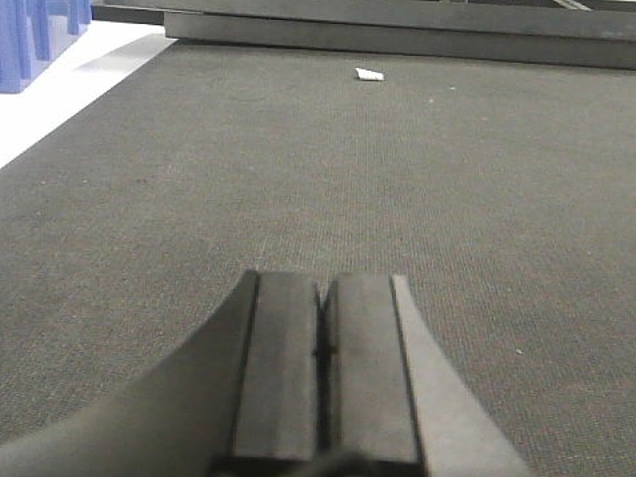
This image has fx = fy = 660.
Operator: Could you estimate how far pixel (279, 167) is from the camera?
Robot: Close to 54.9 cm.
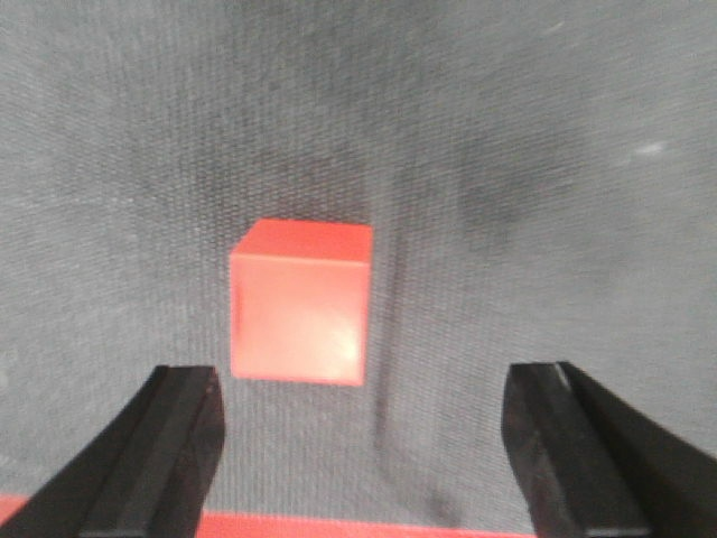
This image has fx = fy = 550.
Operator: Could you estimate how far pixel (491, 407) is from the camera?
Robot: Close to 17.2 cm.
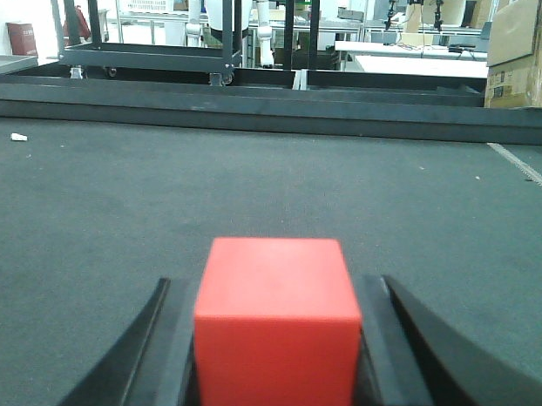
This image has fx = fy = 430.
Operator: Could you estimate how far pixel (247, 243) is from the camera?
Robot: Close to 11.3 cm.
